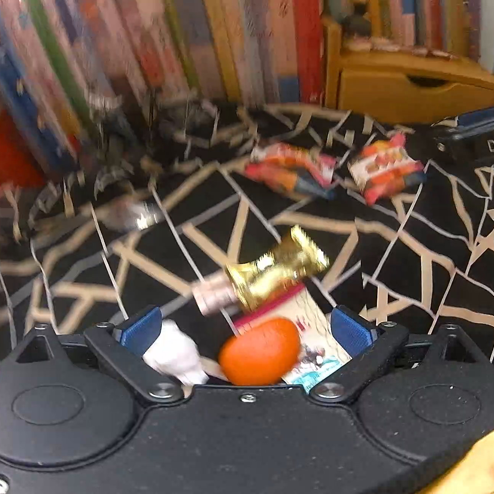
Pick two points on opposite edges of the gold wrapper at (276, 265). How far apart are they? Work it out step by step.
True size ≈ 7.2 cm
Endpoints: (234, 290), (315, 244)
Apparent size = √((315 − 234)² + (290 − 244)²) = 93 px
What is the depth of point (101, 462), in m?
0.04
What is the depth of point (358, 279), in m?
0.21
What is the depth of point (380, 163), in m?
0.24
